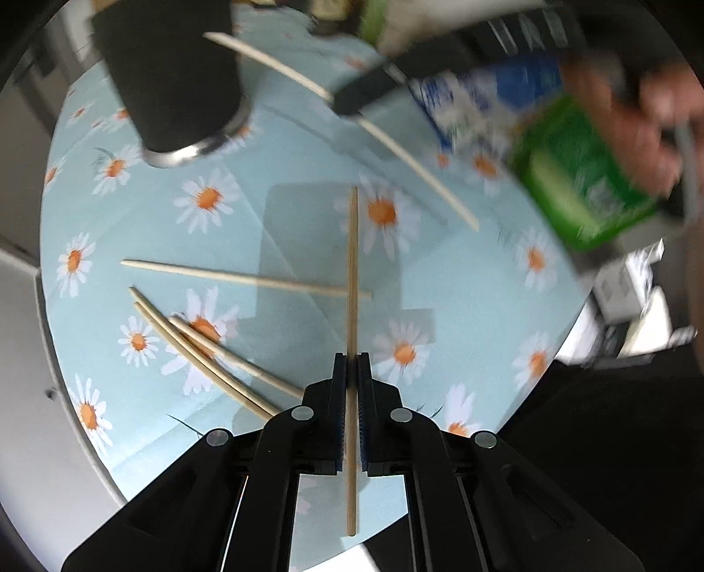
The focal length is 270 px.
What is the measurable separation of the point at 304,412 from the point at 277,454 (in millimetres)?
20

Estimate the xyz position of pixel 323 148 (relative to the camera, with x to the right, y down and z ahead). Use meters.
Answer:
(-0.026, -0.122, 0.204)

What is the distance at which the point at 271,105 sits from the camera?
208mm

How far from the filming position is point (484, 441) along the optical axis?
0.06 m

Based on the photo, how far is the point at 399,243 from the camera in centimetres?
19.5

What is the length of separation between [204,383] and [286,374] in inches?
2.20

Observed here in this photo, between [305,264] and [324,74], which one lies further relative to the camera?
[324,74]

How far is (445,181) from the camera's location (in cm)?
21.7

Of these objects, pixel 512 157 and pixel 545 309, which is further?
pixel 512 157

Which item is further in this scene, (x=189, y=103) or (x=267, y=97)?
(x=267, y=97)

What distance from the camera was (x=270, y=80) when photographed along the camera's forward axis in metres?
0.22

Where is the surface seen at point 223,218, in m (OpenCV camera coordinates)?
(-0.095, -0.055, 0.176)

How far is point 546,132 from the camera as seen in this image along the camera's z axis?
17.8 cm

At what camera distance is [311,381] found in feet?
0.53

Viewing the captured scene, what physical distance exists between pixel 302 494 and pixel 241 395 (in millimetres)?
79

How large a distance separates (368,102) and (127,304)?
0.20m

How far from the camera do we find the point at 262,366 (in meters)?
0.16
